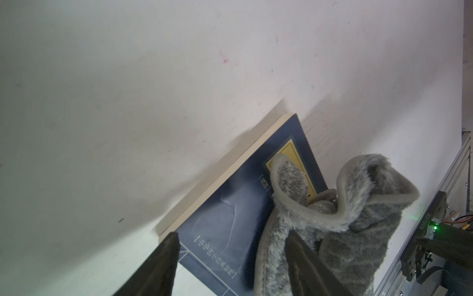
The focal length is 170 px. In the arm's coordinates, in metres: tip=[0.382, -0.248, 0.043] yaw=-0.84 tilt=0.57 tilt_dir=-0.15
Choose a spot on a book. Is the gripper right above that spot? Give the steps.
Book: at (219, 227)
Spot straight below the gripper: (217, 216)
Error right in the picture ≈ 0.001 m
Error up in the picture ≈ -0.008 m
Picture right, in the arm's axes = (cos(yaw), sin(yaw)) = (cos(-0.84), sin(-0.84)) = (0.667, -0.745)
Picture up, in the arm's axes = (-sin(yaw), cos(yaw)) = (0.745, 0.667)
Move = error right × picture right + error up × picture up = 0.001 × (0.667, -0.745) + (-0.008) × (0.745, 0.667) = (-0.005, -0.006) m
New position = tip + move = (0.382, -0.248) + (-0.005, -0.006) = (0.377, -0.254) m
Length of the move = √((-0.005)² + (-0.006)²) = 0.008 m
Lined up (within 0.02 m)? 0.008 < 0.02, so yes
